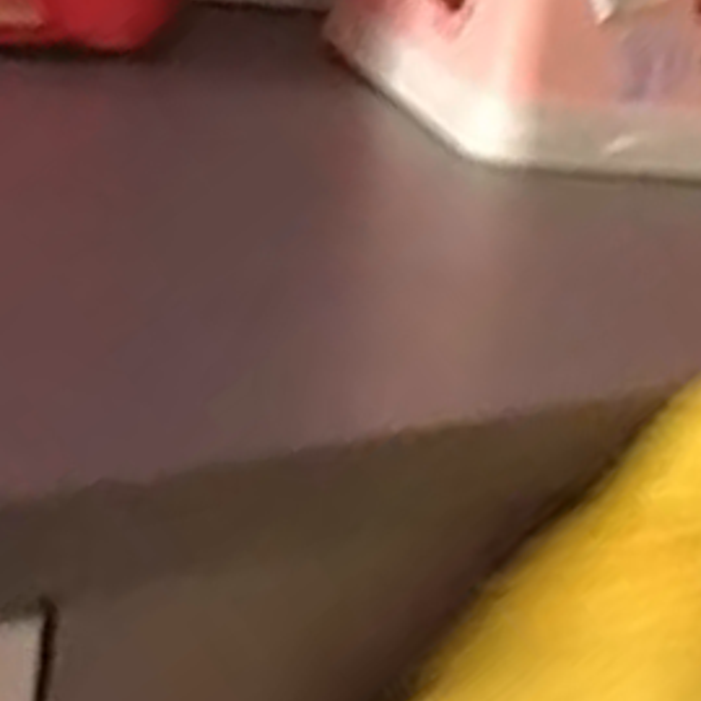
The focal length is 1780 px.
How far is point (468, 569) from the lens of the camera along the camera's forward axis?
0.978 ft

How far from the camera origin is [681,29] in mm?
483

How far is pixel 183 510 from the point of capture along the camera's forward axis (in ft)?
0.84

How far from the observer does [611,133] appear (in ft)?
1.59
